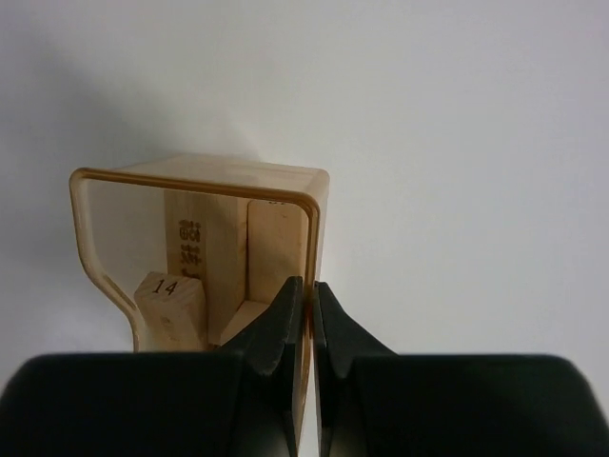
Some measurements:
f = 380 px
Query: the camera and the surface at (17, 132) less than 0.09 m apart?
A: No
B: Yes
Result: A
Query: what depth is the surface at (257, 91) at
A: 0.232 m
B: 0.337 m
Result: A
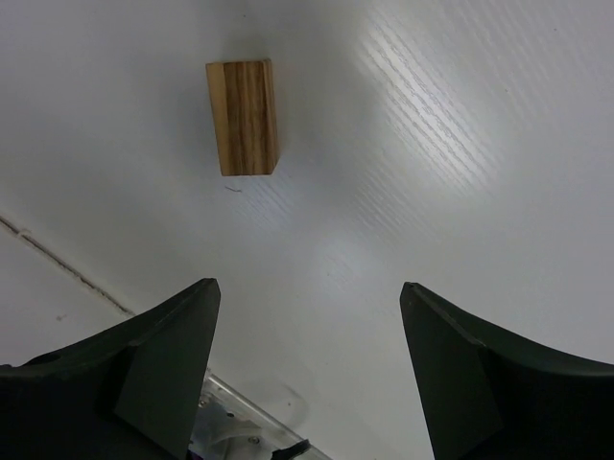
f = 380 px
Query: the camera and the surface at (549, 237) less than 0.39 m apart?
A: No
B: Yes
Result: B
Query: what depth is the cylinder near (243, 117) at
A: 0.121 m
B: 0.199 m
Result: B
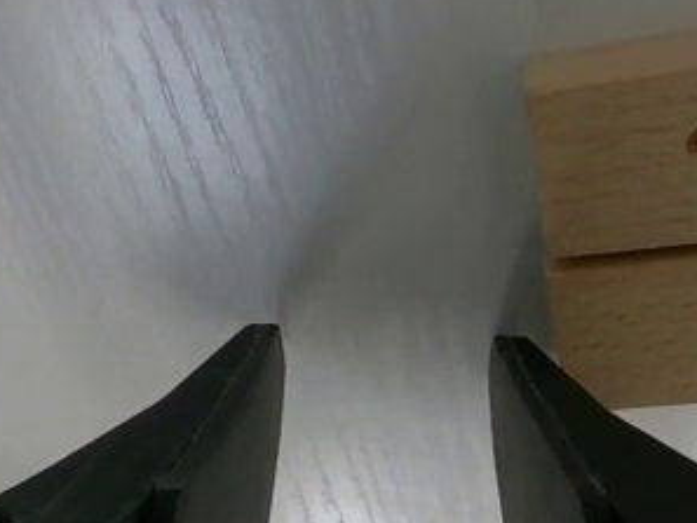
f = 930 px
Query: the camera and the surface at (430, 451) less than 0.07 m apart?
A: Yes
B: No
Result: B
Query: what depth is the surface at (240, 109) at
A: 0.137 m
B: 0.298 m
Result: A
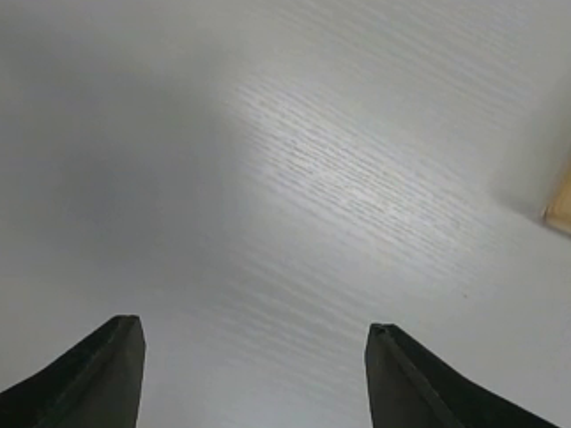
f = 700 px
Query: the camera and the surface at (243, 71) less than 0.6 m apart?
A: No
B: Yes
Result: B
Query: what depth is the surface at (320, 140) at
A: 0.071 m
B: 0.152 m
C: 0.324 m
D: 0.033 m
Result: C
